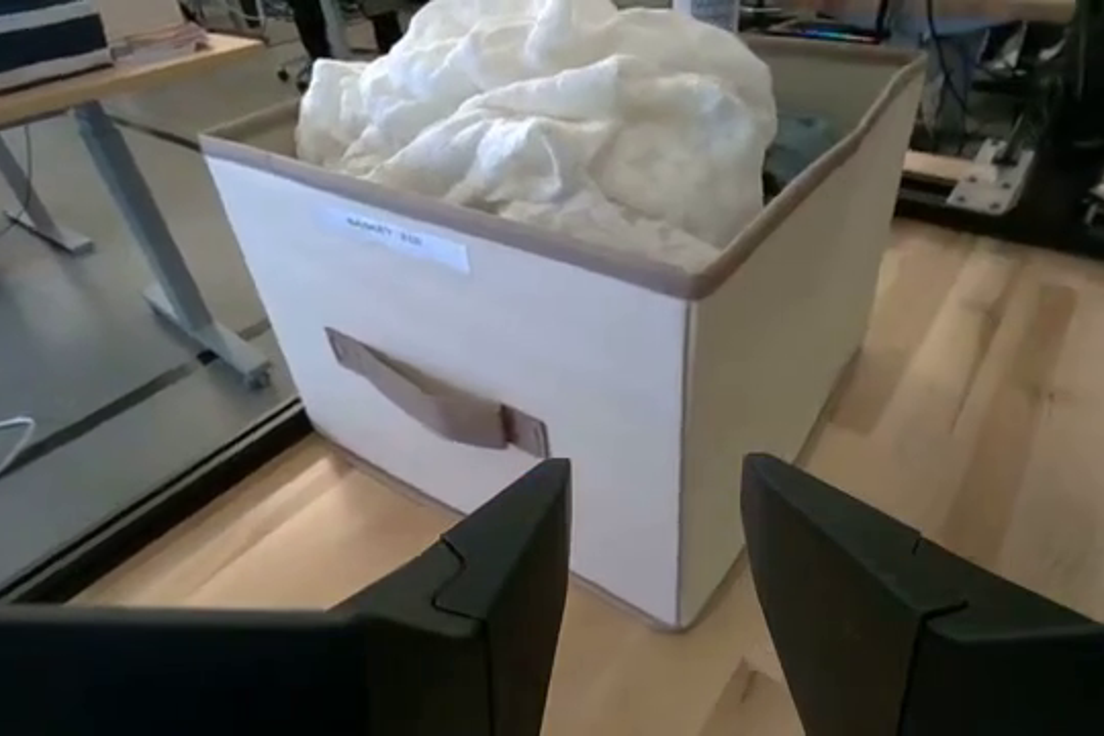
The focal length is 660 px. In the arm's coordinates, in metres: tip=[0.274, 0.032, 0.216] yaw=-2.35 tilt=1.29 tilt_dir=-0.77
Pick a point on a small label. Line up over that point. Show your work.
Small label: at (385, 242)
Spot straight below the gripper: below the image
Offset right in the image ≈ -0.103 m
Offset up in the image ≈ 0.194 m
Image right, in the arm's axes = (cos(yaw), sin(yaw)) = (cos(-2.35), sin(-2.35)) = (-0.703, -0.711)
Image up, in the arm's axes = (-sin(yaw), cos(yaw)) = (0.711, -0.703)
Move = offset right * image right + offset up * image up = -0.103 * (-0.703, -0.711) + 0.194 * (0.711, -0.703) = (0.210, -0.063) m
Goal = tip + move = (0.274, 0.032) + (0.210, -0.063) = (0.484, -0.031) m
Length of the move = sqrt(0.210^2 + (-0.063)^2) = 0.219 m
Lined up before the move (within 0.02 m)? 0.219 >= 0.02, so no
